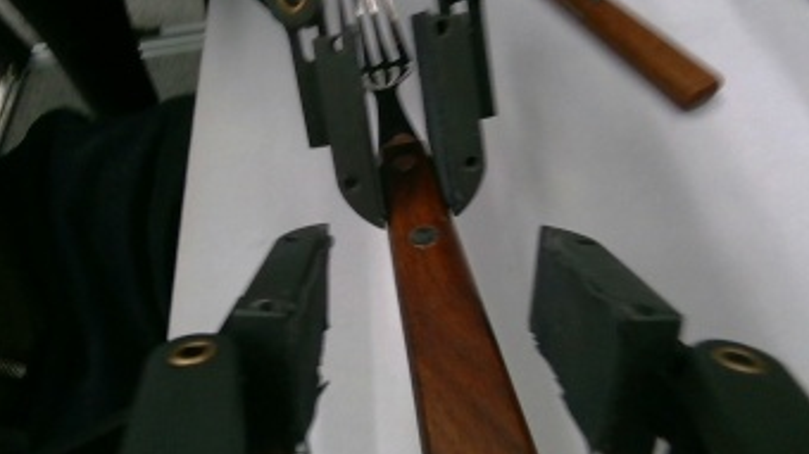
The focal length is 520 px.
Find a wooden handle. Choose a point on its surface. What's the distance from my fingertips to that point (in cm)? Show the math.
Where the fingertips would meet: pixel (421, 256), depth ≈ 11.2 cm
Wooden handle: pixel (679, 77), depth ≈ 18.7 cm
Forward = object depth - fingertip depth = 18.7 - 11.2 = 7.5 cm
Right of the fingertips ≈ 10.0 cm
Down from the fingertips ≈ -6.1 cm
Distance = √(forward² + right² + down²) = √(7.5² + 10.0² + (-6.1)²) = 13.9 cm
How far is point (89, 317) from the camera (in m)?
0.25
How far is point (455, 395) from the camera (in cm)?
7.1
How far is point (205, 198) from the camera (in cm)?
19.6
